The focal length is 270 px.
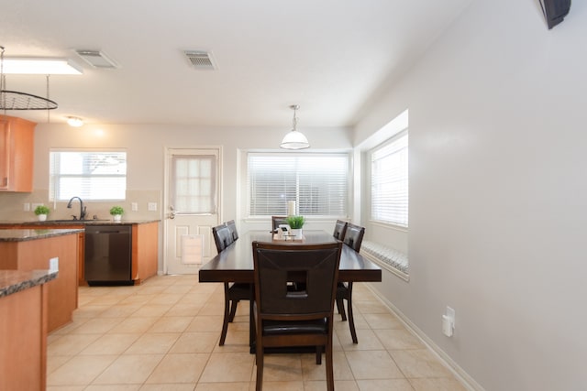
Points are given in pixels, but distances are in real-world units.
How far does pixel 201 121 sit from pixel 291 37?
2.60 meters

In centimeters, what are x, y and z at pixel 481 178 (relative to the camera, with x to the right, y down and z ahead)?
(112, -10, 160)

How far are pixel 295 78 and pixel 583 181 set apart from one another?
232cm

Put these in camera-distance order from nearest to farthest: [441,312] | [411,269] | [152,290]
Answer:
[441,312] < [411,269] < [152,290]

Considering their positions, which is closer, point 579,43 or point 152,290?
point 579,43

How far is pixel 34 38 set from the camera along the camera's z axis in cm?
206

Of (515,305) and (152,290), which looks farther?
(152,290)

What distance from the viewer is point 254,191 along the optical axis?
469 cm

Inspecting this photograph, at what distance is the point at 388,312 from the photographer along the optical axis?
9.55ft

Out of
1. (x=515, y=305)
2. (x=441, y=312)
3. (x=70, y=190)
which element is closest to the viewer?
(x=515, y=305)

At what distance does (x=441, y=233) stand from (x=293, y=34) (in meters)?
1.86

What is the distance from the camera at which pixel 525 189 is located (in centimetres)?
132

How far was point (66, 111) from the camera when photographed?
375cm

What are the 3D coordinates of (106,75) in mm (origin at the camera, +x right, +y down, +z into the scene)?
(-1856, -1195, 2693)

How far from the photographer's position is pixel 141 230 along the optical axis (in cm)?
391

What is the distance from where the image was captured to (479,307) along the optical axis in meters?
1.63

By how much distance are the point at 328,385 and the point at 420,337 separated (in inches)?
44.1

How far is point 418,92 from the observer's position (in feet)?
7.74

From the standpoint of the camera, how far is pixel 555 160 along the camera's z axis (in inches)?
46.3

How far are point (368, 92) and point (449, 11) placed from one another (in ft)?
4.37

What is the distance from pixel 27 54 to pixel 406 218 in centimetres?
399

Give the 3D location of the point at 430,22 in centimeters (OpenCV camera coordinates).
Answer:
(95, -121, 188)

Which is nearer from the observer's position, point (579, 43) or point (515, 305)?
point (579, 43)
